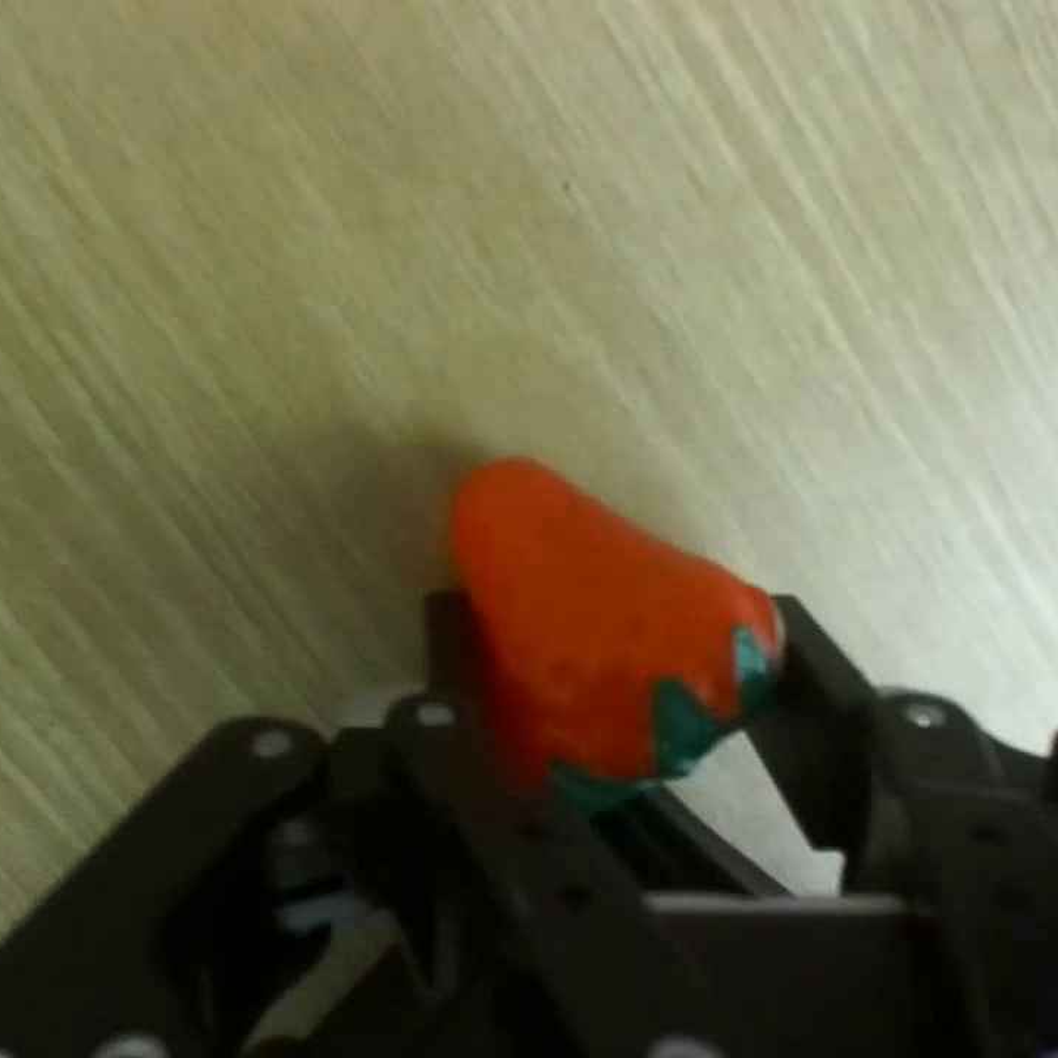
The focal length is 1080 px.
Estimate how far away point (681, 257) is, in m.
0.165
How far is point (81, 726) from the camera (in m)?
0.163
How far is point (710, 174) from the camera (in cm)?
16.3
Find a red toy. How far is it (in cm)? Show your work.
Location: (610, 610)
Edges: (455, 578), (728, 732)
Apparent size = √((728 - 455)² + (732 - 578)²) = 313 px
Physical size ≈ 4.3 cm
Distance from the camera = focal length · physical size / apparent size = 1080 · 4.3 / 313 = 14.8 cm
